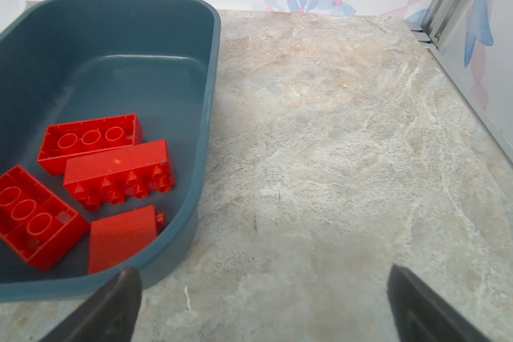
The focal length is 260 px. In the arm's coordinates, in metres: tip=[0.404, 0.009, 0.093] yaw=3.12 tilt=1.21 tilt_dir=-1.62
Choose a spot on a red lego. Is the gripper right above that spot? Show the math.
Red lego: at (28, 217)
Spot straight below the gripper: (252, 323)
Offset right in the picture: about -0.136 m
Offset up in the picture: about 0.046 m
Picture right, in the arm's axes = (cos(yaw), sin(yaw)) = (cos(3.12), sin(3.12)) = (-1.000, 0.022)
Picture up, in the arm's axes = (-sin(yaw), cos(yaw)) = (-0.022, -1.000)
Move = offset right * picture right + offset up * picture up = -0.136 * (-1.000, 0.022) + 0.046 * (-0.022, -1.000) = (0.135, -0.049) m
New position = tip + move = (0.404, 0.009) + (0.135, -0.049) = (0.539, -0.040) m
Distance to move = sqrt(0.135^2 + (-0.049)^2) = 0.144 m
Lined up (within 0.02 m)? 0.144 >= 0.02, so no
